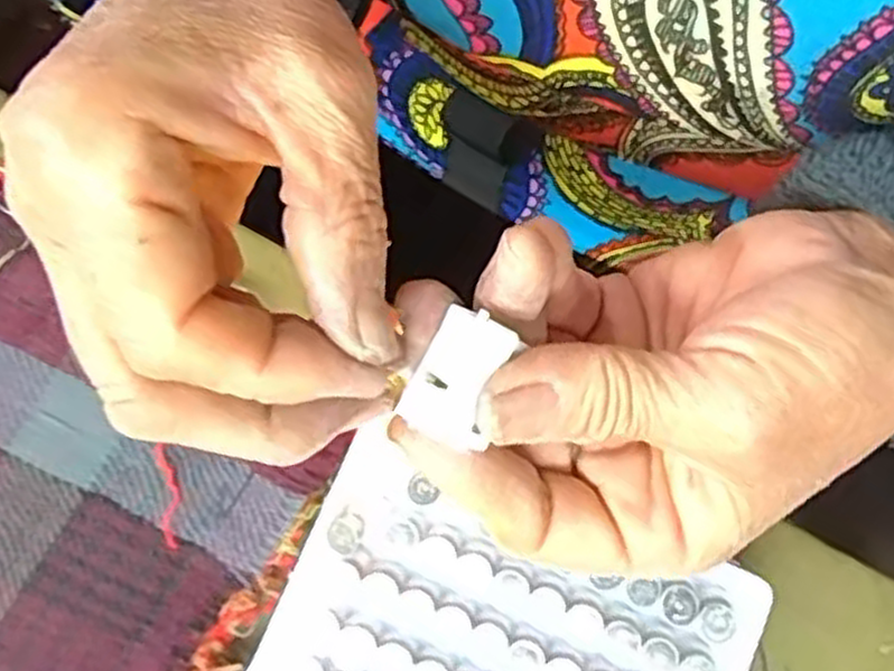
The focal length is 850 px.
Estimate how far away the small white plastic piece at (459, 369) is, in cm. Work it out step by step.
Endpoints: (486, 311), (432, 439)
Actual size ≈ 2.9 cm
Size in the image = √((486 − 432)² + (439 − 311)²) = 139 px
Depth = focal length × actual size / size in the image = 850 × 2.9 / 139 = 17.7 cm
